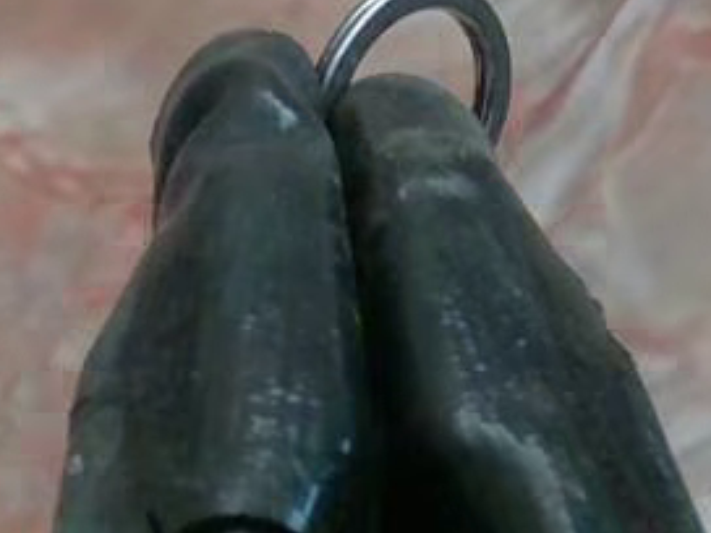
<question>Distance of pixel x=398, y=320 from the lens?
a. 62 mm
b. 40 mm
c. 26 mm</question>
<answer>a</answer>
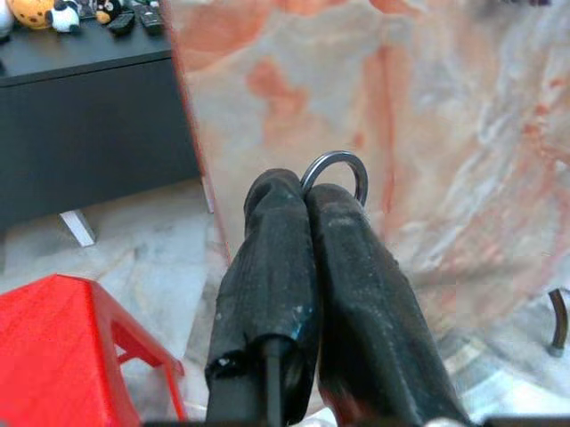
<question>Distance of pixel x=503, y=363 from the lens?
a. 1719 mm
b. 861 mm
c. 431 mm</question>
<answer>b</answer>
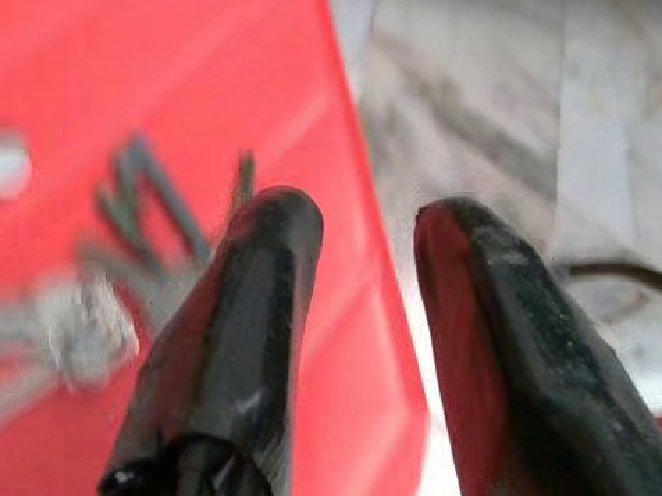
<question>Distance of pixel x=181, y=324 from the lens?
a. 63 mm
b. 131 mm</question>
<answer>a</answer>
